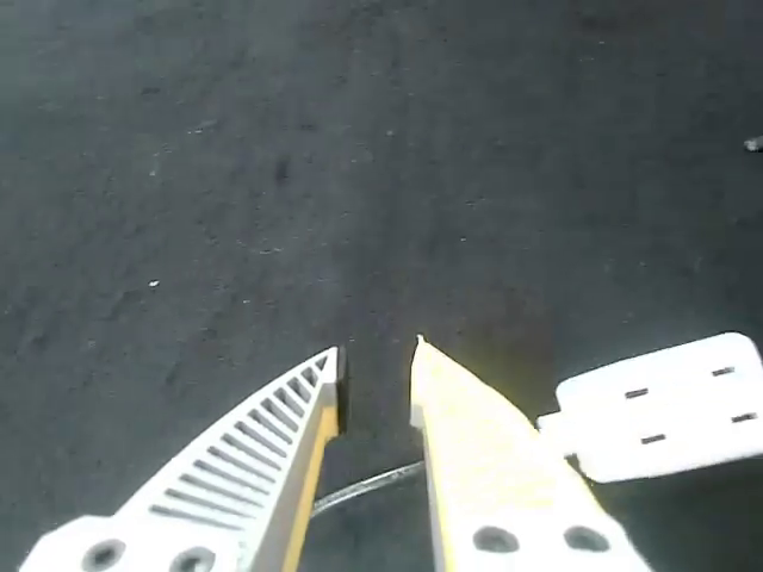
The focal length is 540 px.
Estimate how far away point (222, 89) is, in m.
0.215
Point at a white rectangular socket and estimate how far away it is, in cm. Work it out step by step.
Position in the image: (674, 410)
Opposite edges: (642, 356), (667, 474)
Size in pixels = √((667 − 642)² + (474 − 356)²) = 121 px
Physical size ≈ 3.0 cm
Depth = focal length × physical size ÷ size in pixels = 540 × 3.0 ÷ 121 = 13.4 cm
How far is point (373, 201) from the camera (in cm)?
18.9
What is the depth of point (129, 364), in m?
0.197
